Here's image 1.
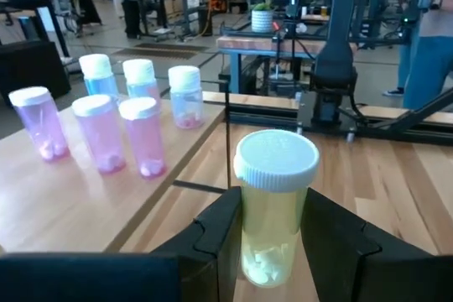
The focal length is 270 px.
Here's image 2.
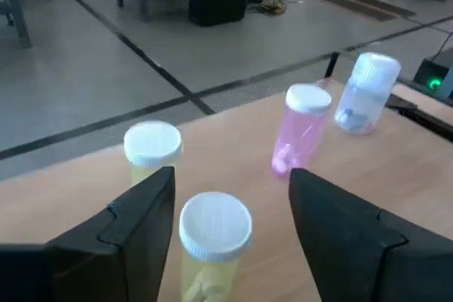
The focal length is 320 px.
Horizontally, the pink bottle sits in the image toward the right.
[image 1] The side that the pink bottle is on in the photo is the left.
